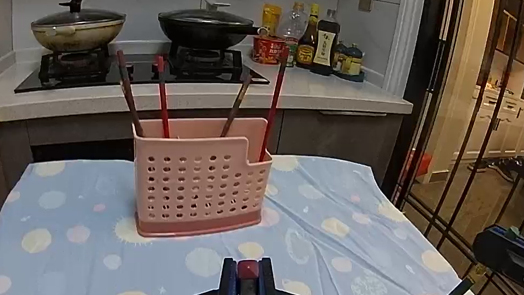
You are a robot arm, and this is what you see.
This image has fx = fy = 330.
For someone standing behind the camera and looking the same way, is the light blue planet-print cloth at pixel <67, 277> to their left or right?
left
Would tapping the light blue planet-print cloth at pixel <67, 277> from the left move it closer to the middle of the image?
yes
